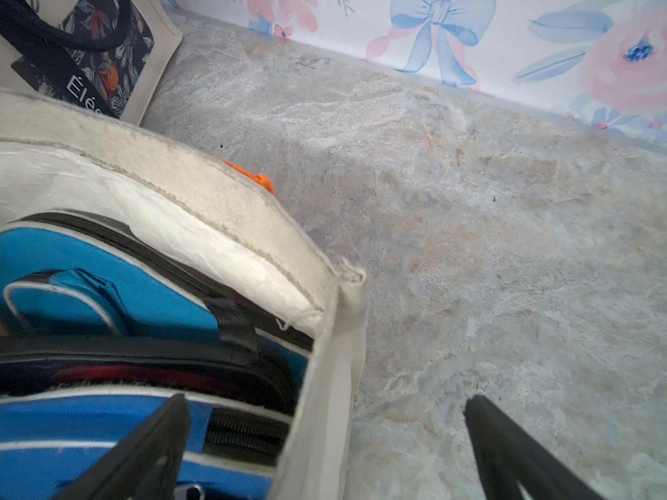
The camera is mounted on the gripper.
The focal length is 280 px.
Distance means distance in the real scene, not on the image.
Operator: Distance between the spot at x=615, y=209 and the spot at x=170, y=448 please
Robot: 0.540 m
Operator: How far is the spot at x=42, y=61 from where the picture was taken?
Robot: 0.287 m
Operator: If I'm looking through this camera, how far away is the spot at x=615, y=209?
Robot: 0.383 m
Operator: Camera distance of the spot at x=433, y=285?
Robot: 0.345 m
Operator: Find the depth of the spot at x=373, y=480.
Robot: 0.277 m
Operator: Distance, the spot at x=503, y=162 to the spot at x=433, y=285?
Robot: 0.216 m
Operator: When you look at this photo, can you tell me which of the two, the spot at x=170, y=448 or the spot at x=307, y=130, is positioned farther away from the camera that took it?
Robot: the spot at x=307, y=130
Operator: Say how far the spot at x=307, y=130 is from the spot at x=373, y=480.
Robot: 0.424 m
